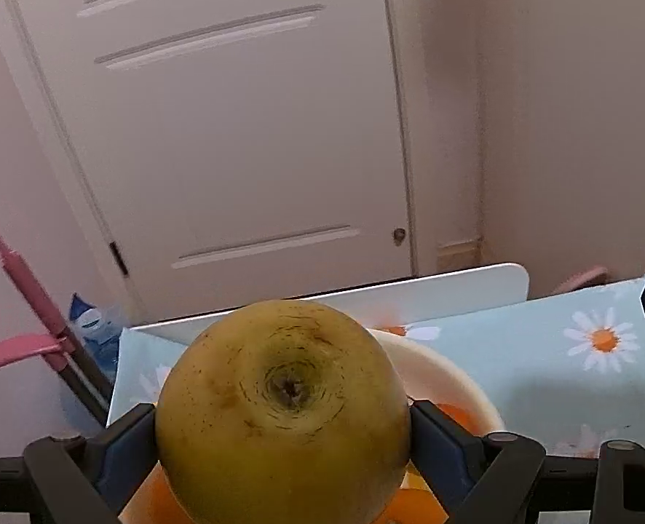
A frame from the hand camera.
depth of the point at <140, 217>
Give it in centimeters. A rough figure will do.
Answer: ~129 centimeters.
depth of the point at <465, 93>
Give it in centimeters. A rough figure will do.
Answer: ~118 centimeters.
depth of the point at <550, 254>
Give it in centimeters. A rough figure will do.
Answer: ~97 centimeters.
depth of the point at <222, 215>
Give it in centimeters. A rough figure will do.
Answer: ~132 centimeters.
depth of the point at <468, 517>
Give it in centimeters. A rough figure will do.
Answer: ~7 centimeters.
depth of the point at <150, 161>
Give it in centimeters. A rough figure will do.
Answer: ~120 centimeters.
